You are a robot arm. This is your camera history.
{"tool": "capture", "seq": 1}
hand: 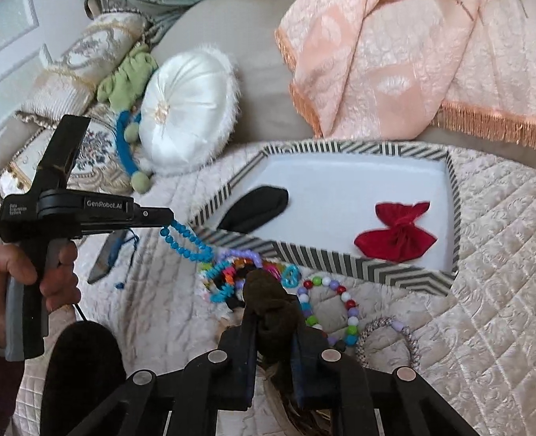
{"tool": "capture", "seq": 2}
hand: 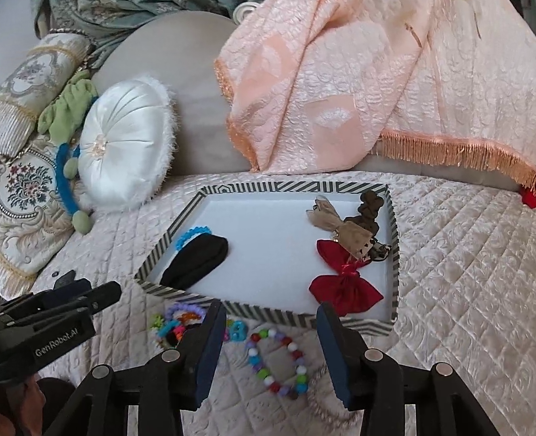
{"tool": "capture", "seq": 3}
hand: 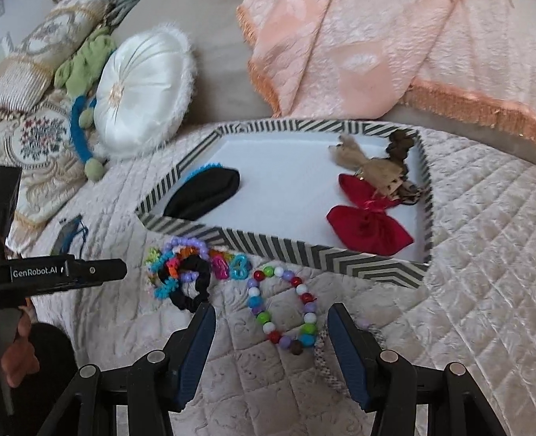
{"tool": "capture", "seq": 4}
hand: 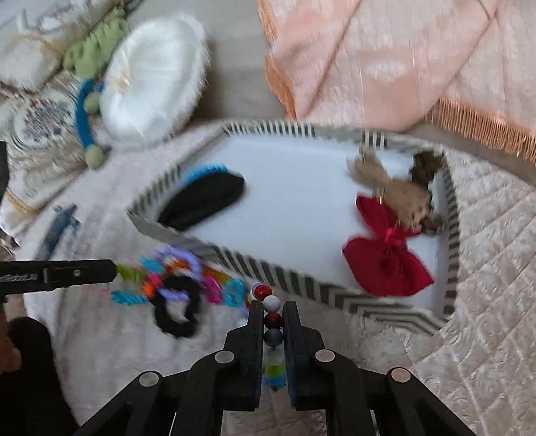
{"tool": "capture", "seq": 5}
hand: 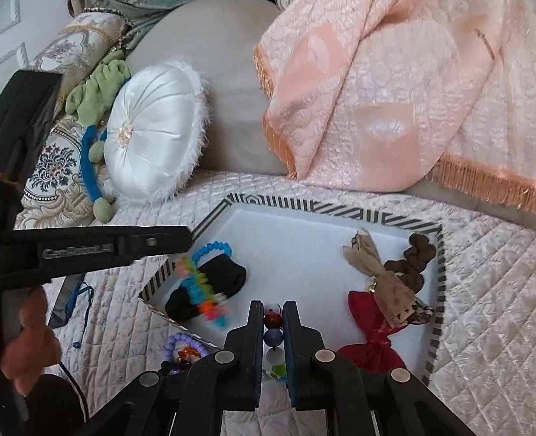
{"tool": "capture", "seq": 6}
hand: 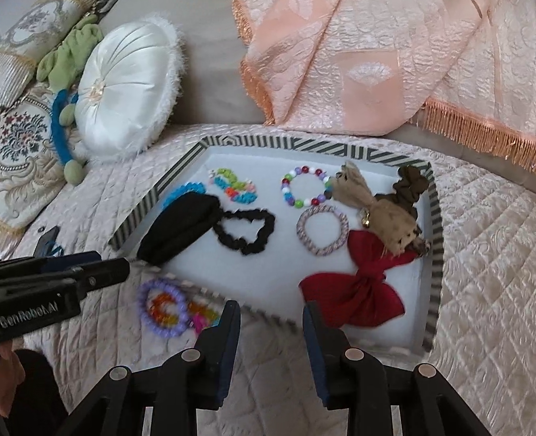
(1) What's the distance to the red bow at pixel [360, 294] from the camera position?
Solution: 165 millimetres
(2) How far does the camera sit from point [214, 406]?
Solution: 59 millimetres
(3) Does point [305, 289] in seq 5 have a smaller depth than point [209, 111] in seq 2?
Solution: Yes
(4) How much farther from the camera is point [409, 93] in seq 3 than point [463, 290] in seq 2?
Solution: 112 millimetres
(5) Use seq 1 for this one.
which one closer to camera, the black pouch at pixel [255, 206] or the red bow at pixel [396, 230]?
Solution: The red bow
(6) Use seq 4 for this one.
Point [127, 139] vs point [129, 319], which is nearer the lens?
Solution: Point [129, 319]
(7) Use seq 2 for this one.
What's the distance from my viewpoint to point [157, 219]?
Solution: 484 millimetres
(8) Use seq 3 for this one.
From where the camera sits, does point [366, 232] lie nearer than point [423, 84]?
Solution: Yes
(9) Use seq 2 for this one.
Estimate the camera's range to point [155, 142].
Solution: 499 millimetres
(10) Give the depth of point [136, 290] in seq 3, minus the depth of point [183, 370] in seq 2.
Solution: 164 millimetres
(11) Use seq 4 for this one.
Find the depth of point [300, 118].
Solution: 440 millimetres
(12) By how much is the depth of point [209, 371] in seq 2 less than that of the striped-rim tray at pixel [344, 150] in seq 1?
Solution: 304 millimetres
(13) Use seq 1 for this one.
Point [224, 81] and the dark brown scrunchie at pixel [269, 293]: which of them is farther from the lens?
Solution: Point [224, 81]
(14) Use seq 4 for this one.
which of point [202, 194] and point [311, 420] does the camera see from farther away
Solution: Point [202, 194]
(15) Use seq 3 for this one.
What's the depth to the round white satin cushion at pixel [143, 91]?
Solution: 456 millimetres
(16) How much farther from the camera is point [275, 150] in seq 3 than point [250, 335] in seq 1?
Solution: 284 millimetres
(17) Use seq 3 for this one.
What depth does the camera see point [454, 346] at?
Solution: 123 millimetres
